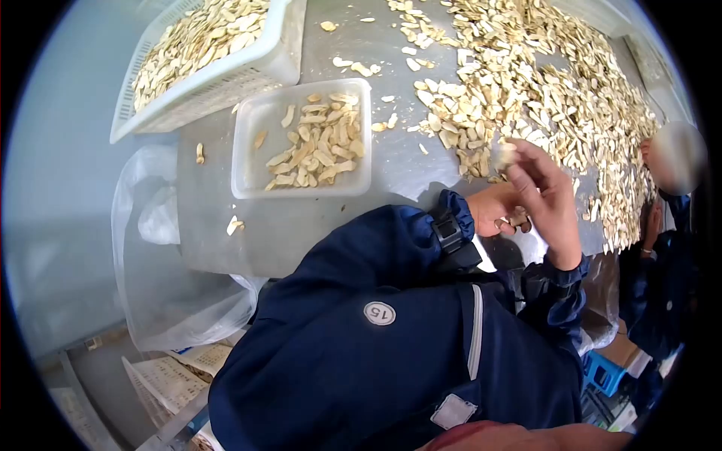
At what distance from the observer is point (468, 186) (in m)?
0.35

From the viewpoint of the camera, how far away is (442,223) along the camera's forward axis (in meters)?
0.31

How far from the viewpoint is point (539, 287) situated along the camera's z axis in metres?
0.23

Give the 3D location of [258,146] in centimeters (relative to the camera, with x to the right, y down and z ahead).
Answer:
(-18.1, -13.5, 39.7)

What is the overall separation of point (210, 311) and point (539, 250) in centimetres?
90.1

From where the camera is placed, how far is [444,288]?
9.85 inches

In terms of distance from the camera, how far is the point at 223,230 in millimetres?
433

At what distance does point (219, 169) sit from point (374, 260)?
14.72 inches

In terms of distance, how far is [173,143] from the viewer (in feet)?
1.45

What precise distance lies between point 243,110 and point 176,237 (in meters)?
0.36

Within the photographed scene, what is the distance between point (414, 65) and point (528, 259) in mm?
411

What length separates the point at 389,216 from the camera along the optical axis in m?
0.33

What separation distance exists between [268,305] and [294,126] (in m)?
0.31

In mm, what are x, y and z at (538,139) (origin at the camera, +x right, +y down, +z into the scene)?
(343, -146, 311)

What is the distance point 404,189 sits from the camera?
1.221 feet

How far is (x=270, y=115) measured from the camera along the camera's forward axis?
393 millimetres

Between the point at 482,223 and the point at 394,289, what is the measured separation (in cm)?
16.9

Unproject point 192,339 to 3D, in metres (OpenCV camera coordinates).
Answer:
(-0.475, 0.357, 0.482)
